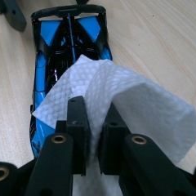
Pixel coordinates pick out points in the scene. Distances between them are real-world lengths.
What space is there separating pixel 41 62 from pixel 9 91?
4.1cm

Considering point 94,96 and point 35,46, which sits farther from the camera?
point 35,46

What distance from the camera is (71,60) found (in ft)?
0.479

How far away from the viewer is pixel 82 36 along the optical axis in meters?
0.155

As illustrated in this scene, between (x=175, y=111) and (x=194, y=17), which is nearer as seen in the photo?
(x=175, y=111)

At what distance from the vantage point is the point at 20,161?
0.117 metres

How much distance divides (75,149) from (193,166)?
9.1cm

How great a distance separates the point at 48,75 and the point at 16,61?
0.058 m

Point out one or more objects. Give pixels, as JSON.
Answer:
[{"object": "folded white wipe", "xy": [138, 106]}]

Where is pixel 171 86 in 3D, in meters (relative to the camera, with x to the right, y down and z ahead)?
(0.063, -0.010, 0.165)

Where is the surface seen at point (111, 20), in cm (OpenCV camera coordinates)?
(1.5, -8.9, 21.0)

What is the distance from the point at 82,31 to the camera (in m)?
0.156

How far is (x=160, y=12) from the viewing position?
22.4cm

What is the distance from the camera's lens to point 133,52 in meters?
0.184

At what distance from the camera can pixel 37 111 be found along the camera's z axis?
9.7 cm

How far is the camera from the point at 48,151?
5.9cm

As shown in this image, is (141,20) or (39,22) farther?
(141,20)

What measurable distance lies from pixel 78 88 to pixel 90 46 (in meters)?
0.066
